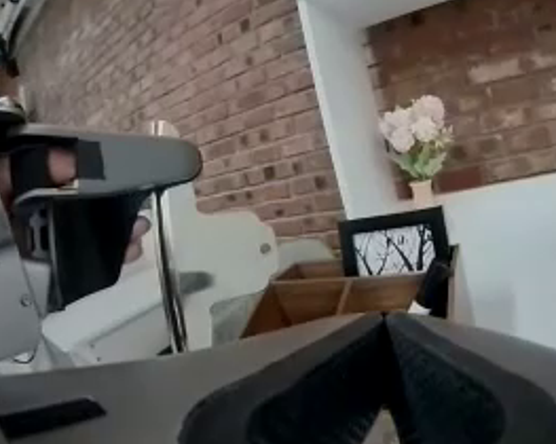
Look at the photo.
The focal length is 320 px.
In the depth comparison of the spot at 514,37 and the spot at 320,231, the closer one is the spot at 514,37.
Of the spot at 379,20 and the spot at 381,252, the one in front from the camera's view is the spot at 381,252.
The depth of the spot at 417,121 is 48.3 cm.
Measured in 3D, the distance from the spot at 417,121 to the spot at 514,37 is 35.5 cm.
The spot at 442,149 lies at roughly 51.1 cm from the camera.
